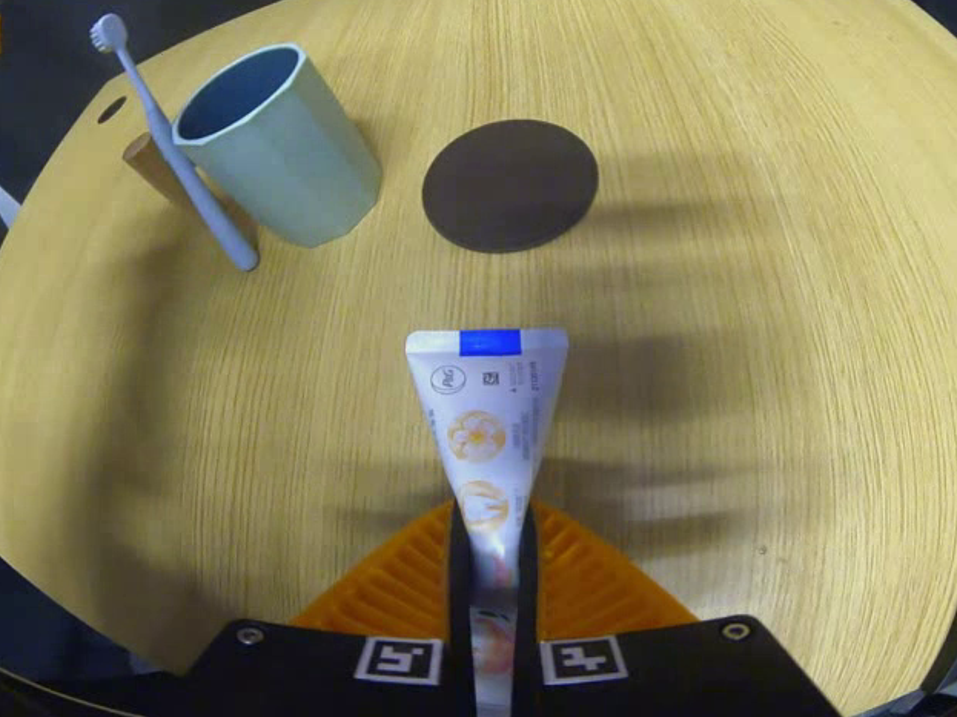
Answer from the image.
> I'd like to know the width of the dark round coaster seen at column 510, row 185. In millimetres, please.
Around 90 mm across.
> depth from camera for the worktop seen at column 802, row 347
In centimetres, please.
Roughly 17.4 cm.
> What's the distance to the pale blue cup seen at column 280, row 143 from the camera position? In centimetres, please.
19.0 cm from the camera.
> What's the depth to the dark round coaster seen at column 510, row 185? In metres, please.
Approximately 0.241 m.
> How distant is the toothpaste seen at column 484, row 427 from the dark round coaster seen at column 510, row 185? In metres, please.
Roughly 0.167 m.
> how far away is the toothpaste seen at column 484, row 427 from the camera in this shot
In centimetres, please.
11.6 cm from the camera.
